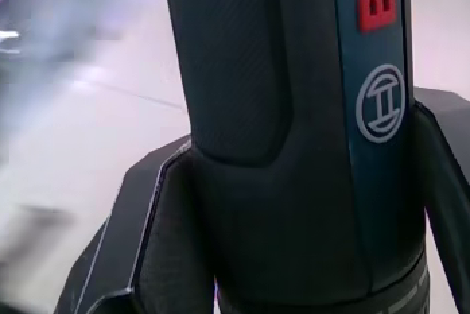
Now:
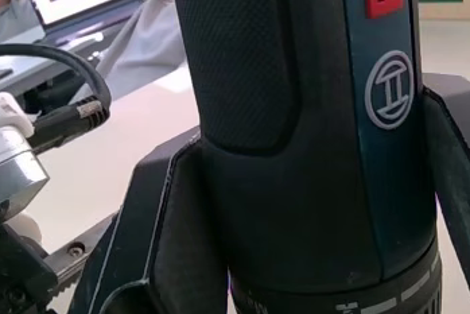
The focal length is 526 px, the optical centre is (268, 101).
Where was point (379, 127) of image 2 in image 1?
on the gripper
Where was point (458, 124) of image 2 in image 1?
on the gripper
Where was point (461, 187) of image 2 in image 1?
on the gripper
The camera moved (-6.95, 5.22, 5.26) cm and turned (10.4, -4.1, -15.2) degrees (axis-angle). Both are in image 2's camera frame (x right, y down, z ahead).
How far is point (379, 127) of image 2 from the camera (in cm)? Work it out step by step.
In image 1: it moves with the camera, so can't triangulate
Estimated depth ≈ 7.2 cm
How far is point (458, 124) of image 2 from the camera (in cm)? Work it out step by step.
In image 1: it moves with the camera, so can't triangulate
Estimated depth ≈ 7.0 cm
